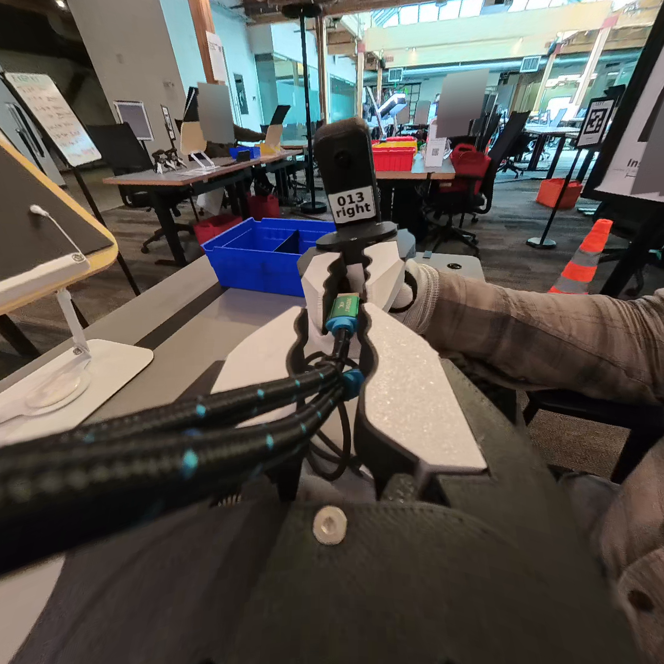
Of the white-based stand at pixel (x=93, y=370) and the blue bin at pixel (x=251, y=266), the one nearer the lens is the white-based stand.
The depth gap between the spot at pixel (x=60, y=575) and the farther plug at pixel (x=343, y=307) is 0.10 m.
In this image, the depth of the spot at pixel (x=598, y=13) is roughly 4.55 m.
